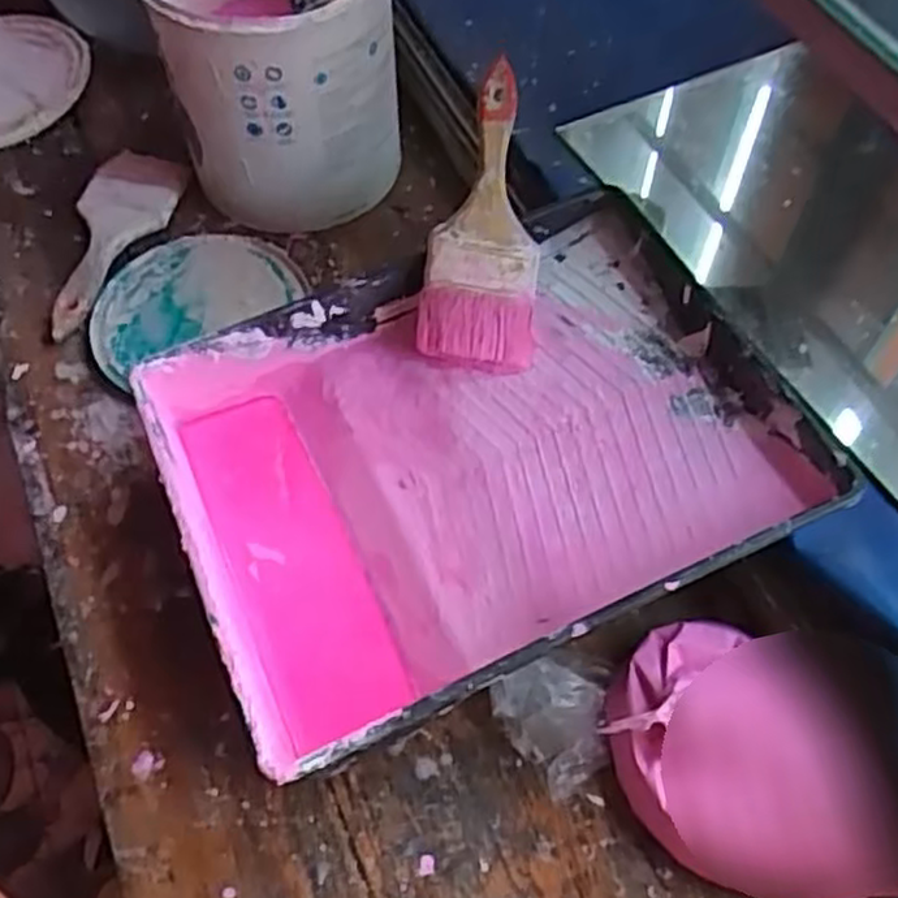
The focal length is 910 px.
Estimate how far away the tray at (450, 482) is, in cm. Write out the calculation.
Opposite edges: (212, 632), (796, 399)
True size across the view ≈ 39.1 cm
Size in the image = sqrt((796 - 212)^2 + (632 - 399)^2) = 629 px
Distance from the camera = focal length * true size / size in the image = 910 * 39.1 / 629 = 56.6 cm
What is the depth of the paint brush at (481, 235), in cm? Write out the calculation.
Opposite edges: (498, 56), (478, 367)
True size across the view ≈ 20.5 cm
Size in the image = sqrt((498 - 478)^2 + (367 - 56)^2) = 312 px
Distance from the camera = focal length * true size / size in the image = 910 * 20.5 / 312 = 59.8 cm
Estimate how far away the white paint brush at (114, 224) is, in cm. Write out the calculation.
Opposite edges: (161, 159), (54, 342)
True size across the view ≈ 16.7 cm
Size in the image = sqrt((161 - 54)^2 + (342 - 159)^2) = 212 px
Distance from the camera = focal length * true size / size in the image = 910 * 16.7 / 212 = 71.7 cm
